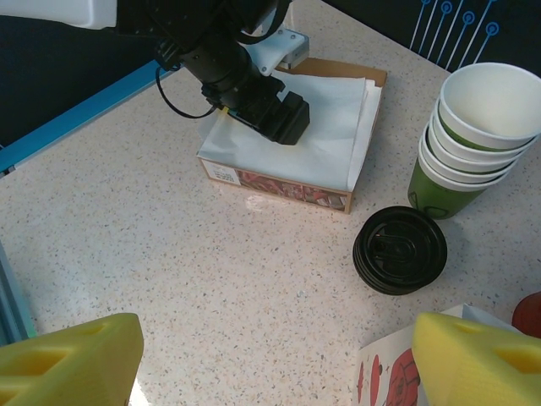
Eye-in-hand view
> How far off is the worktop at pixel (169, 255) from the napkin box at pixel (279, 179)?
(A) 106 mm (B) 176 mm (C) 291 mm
B
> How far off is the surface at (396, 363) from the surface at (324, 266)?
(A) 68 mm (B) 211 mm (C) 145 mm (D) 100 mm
B
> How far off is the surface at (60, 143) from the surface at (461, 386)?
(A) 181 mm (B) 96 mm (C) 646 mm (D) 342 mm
C
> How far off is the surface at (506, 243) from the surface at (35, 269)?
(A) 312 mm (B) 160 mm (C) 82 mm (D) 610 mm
D
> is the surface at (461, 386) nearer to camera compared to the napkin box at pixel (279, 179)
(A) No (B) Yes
B
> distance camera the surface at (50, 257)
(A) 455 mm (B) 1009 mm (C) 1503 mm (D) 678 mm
A
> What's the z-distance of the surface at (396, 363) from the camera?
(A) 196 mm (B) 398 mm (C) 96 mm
A
